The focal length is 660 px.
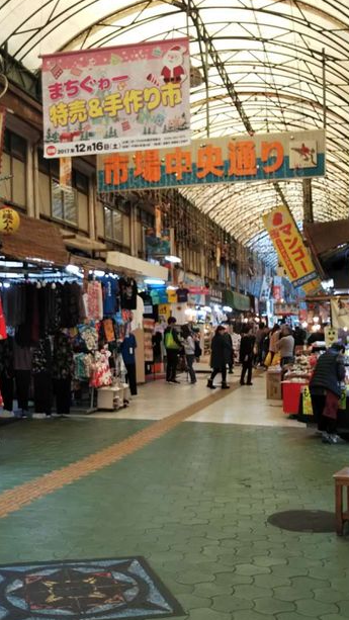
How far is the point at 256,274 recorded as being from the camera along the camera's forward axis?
6071 centimetres

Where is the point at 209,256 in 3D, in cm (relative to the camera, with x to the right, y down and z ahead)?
(211, -318, 3892)

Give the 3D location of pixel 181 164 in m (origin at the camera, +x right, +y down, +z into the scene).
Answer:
(0.15, -3.05, 13.72)

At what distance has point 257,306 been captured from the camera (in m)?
61.0

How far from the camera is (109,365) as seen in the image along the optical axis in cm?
1422

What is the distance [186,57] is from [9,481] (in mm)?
6002

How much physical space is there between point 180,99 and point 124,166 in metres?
5.35

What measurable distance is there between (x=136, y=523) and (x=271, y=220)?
12313mm

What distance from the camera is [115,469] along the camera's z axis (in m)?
8.03

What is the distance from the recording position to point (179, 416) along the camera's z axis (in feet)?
42.0

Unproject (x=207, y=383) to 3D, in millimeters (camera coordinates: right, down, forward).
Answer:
(966, 2130, 18923)

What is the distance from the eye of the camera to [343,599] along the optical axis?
13.6 ft

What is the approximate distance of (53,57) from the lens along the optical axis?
9.66m

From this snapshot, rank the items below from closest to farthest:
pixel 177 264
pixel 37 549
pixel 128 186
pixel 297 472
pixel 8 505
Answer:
pixel 37 549, pixel 8 505, pixel 297 472, pixel 128 186, pixel 177 264

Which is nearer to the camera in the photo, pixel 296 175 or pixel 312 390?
pixel 312 390

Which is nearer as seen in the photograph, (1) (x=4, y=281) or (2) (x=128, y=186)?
(1) (x=4, y=281)

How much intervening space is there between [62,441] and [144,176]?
20.7 feet

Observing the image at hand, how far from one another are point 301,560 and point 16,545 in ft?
7.29

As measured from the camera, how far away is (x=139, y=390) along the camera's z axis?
18.3m

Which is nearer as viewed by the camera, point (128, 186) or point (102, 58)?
point (102, 58)

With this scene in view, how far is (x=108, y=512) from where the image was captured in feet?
20.2

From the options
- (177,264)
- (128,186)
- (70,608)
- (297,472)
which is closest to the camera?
(70,608)

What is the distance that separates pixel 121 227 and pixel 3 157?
27.7 feet
